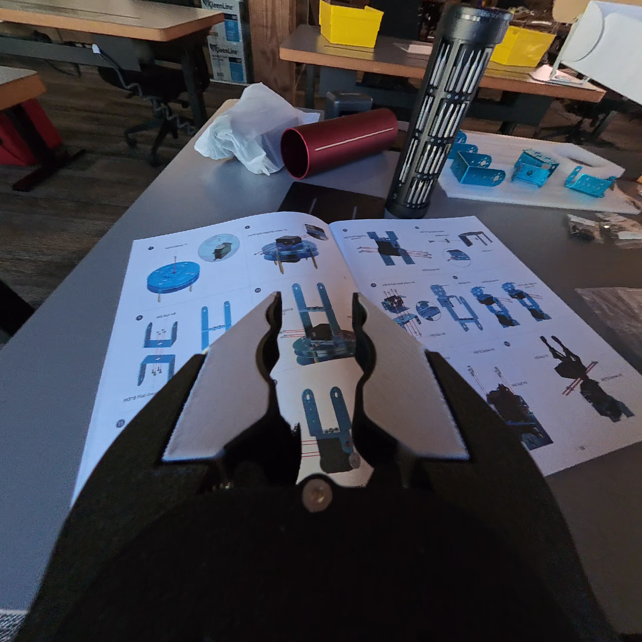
the spot at pixel <363, 153> observed depth - 43 centimetres
the spot at pixel <147, 309> ↔ the spot at pixel <589, 313> distance - 42 centimetres
the spot at pixel <589, 313> z distance from camera - 27 centimetres
